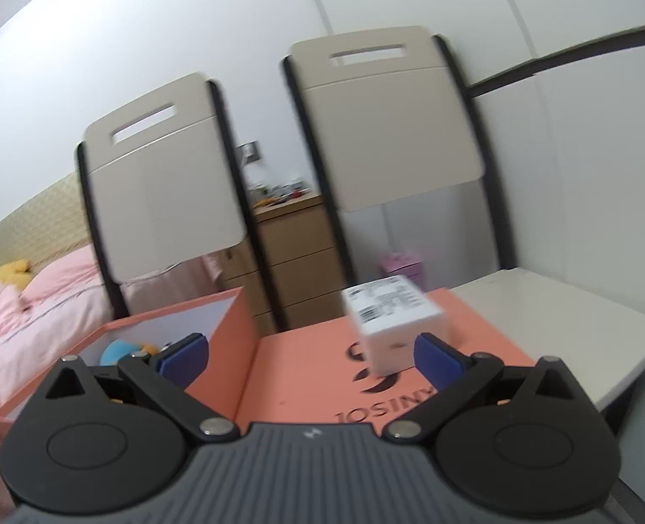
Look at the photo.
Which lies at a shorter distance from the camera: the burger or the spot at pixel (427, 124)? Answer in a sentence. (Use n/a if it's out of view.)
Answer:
n/a
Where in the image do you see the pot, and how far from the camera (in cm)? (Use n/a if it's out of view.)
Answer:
n/a
Locate the orange lid and estimate the distance from the camera (cm). (Use n/a if it's out of view.)
Answer:
(310, 369), 36 centimetres
